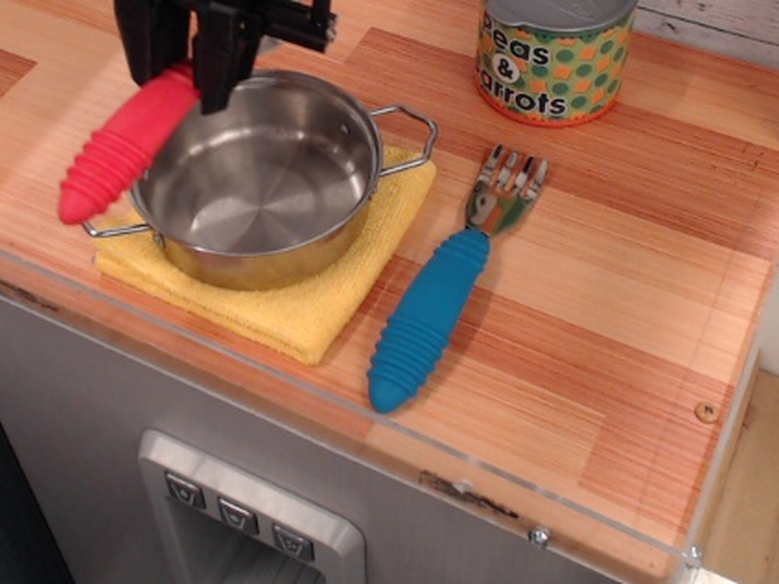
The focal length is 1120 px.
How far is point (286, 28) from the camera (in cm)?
36.8
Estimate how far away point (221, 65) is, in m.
0.376
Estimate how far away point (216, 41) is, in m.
0.370
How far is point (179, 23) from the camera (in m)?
0.404
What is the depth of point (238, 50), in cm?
37.0
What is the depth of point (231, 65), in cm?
37.4
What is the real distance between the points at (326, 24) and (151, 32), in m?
0.063
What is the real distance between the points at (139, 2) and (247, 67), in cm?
5.0
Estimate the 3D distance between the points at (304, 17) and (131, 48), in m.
0.065
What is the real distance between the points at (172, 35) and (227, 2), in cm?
4.8
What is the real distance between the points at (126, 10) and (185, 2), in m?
0.020
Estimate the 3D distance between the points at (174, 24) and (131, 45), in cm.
2.1
